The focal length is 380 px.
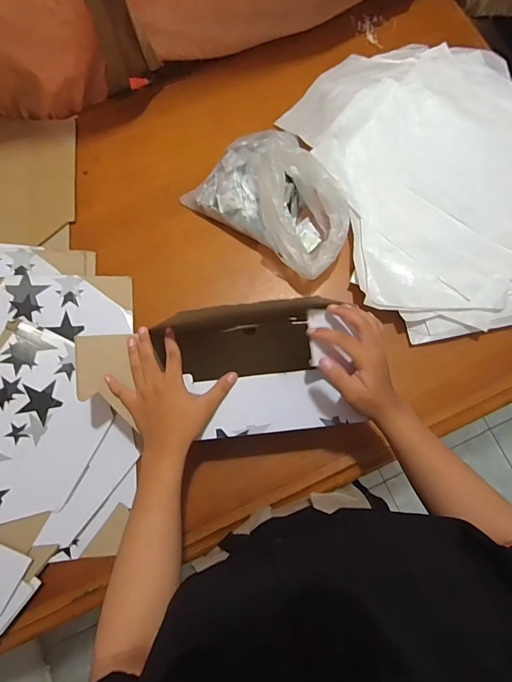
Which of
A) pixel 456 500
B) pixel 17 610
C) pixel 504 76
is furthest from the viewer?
pixel 504 76

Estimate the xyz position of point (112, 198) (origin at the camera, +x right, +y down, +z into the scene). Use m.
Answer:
(-0.249, -0.248, 0.667)

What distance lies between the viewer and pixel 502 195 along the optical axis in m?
0.60

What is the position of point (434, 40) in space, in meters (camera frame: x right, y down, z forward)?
(0.334, -0.561, 0.716)

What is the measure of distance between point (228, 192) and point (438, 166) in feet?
1.14

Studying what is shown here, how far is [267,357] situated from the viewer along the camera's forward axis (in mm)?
621

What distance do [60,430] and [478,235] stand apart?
69.7 cm

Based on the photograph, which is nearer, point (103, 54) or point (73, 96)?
point (103, 54)

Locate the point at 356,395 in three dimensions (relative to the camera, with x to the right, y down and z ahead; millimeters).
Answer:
(109, 60, 419)

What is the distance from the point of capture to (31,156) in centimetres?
67.5

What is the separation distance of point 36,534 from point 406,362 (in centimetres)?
59.5

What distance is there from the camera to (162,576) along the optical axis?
380mm

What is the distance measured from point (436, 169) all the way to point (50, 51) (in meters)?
0.63

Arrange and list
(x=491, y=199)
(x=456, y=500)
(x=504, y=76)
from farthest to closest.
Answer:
1. (x=504, y=76)
2. (x=491, y=199)
3. (x=456, y=500)

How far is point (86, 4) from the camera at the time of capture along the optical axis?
21.28 inches

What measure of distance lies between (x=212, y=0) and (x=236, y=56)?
125 mm

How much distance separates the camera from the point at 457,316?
1.885ft

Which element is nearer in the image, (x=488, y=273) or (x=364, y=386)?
(x=364, y=386)

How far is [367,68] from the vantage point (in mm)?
676

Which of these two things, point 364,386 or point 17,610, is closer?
point 364,386

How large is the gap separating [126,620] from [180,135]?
0.73m

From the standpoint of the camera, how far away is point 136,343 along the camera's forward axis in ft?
1.58

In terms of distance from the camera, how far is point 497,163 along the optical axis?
0.61 m
